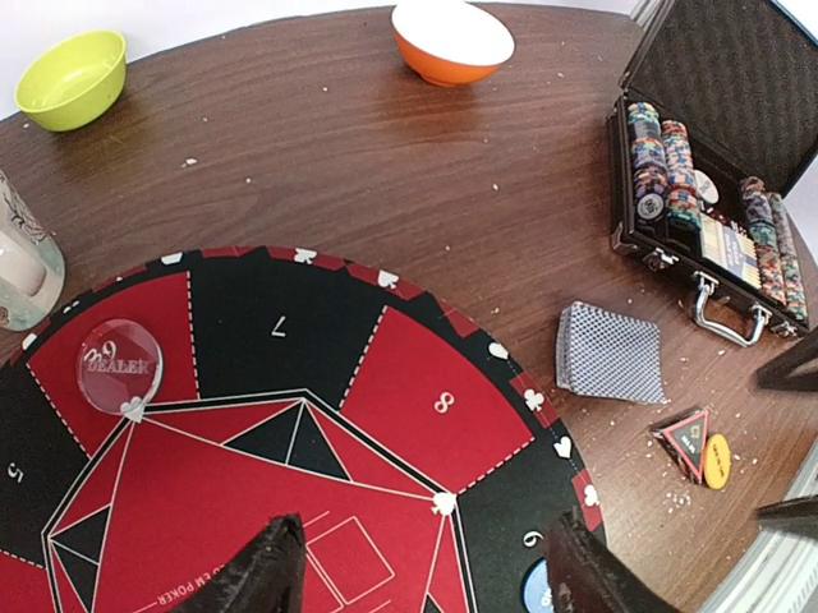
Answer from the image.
**If the shiny metal handle's image x-coordinate (increasing rightward) were mistakenly reported using the dealer button at x=120, y=364's, would the value be too small or too large?
a: too large
b: too small**
b

**If the frame were rotated by one half-turn, where would the dealer button at x=120, y=364 sit relative to the cards at x=610, y=351, left or right?
a: right
b: left**
a

**Drag the shiny metal handle horizontally toward the nearest side edge of the frame. Which of its sides is at the back, left or right?
a: right
b: left**
b

